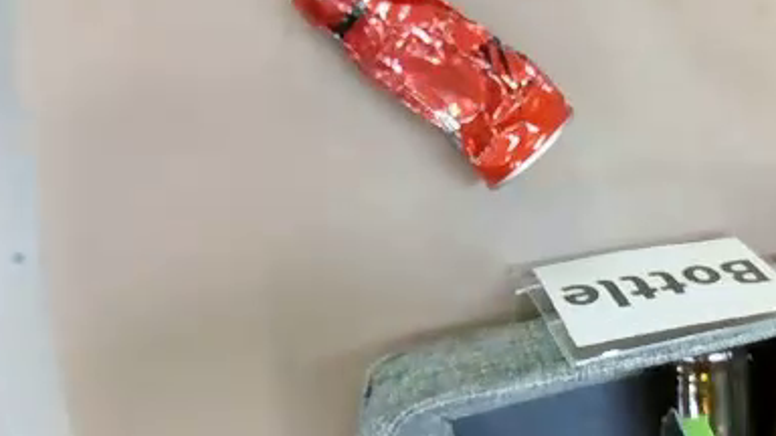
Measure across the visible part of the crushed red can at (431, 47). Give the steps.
True size ≈ 4.5 cm
Edges: (391, 92), (462, 15)
Size in pixels = √((462 - 391)² + (92 - 15)²) = 105 px
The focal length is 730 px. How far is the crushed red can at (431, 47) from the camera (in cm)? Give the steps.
Depth = focal length × true size / size in pixels = 730 × 4.5 / 105 = 31.3 cm
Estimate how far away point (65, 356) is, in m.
0.324
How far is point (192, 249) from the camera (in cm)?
32.7
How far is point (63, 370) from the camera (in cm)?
32.5
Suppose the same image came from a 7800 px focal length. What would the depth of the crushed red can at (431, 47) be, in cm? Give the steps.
Depth = focal length × true size / size in pixels = 7800 × 4.5 / 105 = 334.3 cm
